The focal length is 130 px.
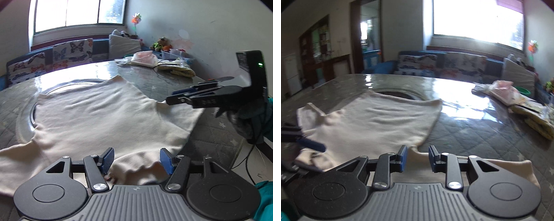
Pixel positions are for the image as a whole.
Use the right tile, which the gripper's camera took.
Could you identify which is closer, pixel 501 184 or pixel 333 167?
pixel 501 184

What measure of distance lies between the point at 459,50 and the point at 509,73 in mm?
952

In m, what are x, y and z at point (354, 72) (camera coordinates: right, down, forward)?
(-1.458, -1.034, 2.536)

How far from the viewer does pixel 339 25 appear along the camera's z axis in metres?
1.93

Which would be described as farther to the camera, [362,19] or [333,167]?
[362,19]

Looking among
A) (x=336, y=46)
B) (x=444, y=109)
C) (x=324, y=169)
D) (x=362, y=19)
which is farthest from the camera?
(x=362, y=19)

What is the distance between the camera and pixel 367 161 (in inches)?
3.43

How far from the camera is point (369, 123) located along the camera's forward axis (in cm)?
29.2

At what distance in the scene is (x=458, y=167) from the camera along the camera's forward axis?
7.5cm

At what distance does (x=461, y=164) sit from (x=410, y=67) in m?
1.88

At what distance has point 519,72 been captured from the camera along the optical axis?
1300 mm

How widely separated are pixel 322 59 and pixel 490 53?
372.4cm

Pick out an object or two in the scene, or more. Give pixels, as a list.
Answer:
- sleeve (502, 166)

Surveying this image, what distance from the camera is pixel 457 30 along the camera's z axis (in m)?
2.08

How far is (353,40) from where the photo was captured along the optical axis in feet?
6.93

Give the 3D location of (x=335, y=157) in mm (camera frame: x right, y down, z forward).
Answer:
(-152, 74, 191)

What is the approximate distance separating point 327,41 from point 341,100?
3557mm

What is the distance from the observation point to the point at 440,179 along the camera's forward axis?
16.4cm
